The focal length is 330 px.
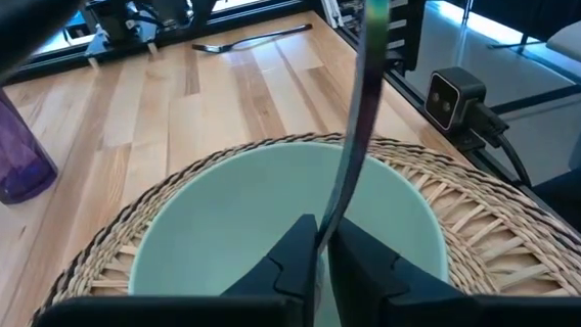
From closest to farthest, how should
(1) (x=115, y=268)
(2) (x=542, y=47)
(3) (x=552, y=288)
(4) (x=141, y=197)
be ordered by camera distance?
(3) (x=552, y=288), (1) (x=115, y=268), (4) (x=141, y=197), (2) (x=542, y=47)

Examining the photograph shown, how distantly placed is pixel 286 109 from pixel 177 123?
14.1 cm

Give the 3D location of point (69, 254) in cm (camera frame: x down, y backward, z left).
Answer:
(8.0, -28.6, 19.4)

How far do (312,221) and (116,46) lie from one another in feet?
2.140

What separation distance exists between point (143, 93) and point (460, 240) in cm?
46.3

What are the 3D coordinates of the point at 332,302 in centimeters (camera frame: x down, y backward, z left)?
(9.1, -21.4, -2.8)

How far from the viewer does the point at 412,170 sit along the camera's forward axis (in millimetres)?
298

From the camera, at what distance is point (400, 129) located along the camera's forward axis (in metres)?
0.344

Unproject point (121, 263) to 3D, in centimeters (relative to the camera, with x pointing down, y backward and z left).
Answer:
(8.2, -26.8, 13.9)

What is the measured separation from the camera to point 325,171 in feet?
0.730

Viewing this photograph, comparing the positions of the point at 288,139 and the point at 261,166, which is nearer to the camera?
the point at 261,166

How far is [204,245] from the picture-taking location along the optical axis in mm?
216

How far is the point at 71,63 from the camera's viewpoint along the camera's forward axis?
619 mm

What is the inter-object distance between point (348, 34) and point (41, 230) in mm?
493

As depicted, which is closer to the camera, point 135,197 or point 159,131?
point 135,197

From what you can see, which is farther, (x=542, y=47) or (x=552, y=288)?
(x=542, y=47)

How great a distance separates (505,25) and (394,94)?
2.474 metres

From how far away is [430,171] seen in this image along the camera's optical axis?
0.956ft

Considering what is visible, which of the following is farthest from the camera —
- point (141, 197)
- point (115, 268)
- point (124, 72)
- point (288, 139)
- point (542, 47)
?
point (542, 47)

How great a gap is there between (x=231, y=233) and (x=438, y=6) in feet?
10.545

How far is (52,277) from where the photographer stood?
0.271 m

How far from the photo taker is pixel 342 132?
355 mm

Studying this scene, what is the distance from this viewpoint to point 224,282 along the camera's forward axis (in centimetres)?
22.1
